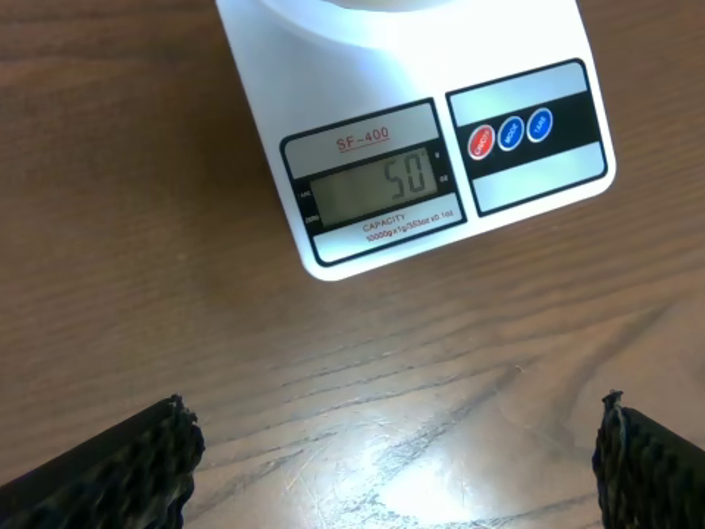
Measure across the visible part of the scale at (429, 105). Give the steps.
Real span ~ 15.0 cm
Edge pixels: (263, 144), (587, 41)
Span in pixels = sqrt((587 - 263)**2 + (144 - 41)**2) = 340 px
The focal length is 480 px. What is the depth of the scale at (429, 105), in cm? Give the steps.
Depth = focal length * real span / span in pixels = 480 * 15.0 / 340 = 21.2 cm
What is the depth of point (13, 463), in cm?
19.1
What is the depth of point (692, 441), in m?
0.244
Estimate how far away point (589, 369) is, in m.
0.235
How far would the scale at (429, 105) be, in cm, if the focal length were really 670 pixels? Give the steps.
Depth = focal length * real span / span in pixels = 670 * 15.0 / 340 = 29.6 cm
